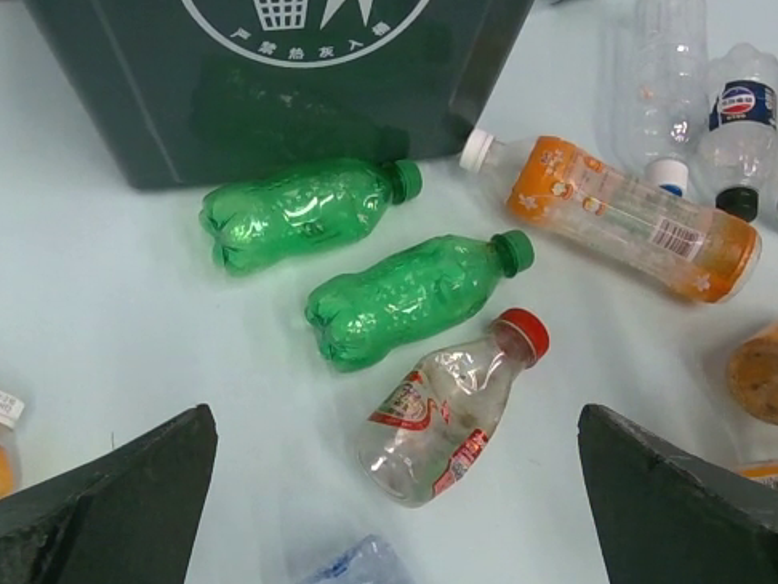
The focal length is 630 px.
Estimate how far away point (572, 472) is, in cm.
41.9
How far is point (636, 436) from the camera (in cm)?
11.9
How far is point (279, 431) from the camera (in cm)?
40.3
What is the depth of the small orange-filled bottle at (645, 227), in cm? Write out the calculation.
Real size ≈ 21.7 cm
Edge pixels: (466, 147), (748, 274)
Size in pixels = √((748 − 466)² + (274 − 147)²) = 309 px
Distance = focal length × real size / size in pixels = 630 × 21.7 / 309 = 44.2 cm
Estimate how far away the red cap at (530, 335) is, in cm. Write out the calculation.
Real size ≈ 3.7 cm
Edge pixels: (507, 310), (545, 351)
Size in pixels = √((545 − 507)² + (351 − 310)²) = 56 px
Distance = focal length × real size / size in pixels = 630 × 3.7 / 56 = 41.6 cm
